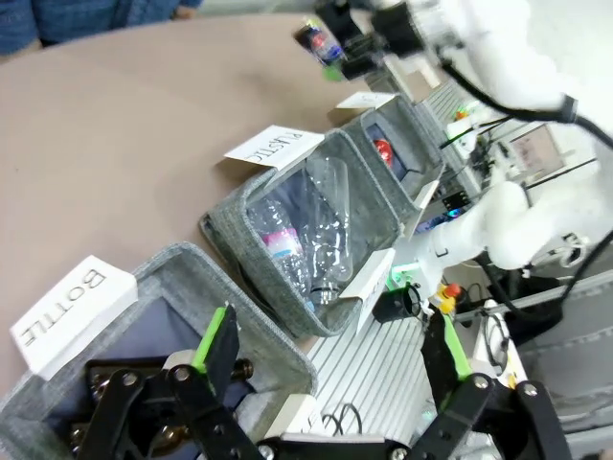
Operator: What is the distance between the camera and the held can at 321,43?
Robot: 49 centimeters
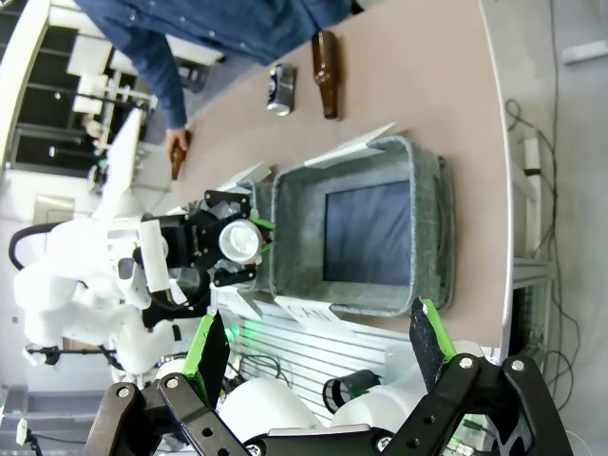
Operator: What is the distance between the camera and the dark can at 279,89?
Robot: 72 centimeters
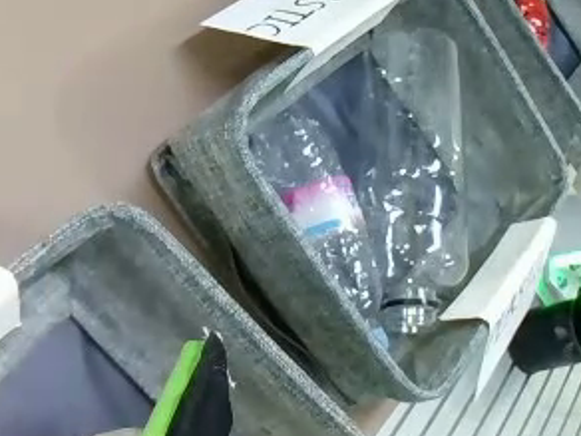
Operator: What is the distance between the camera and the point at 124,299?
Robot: 40 centimeters
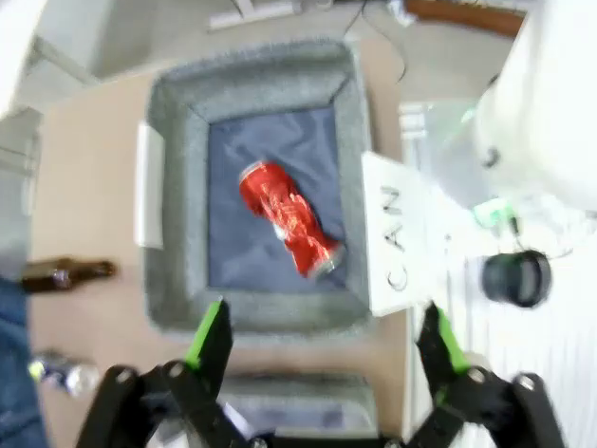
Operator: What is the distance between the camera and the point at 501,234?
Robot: 46 centimeters
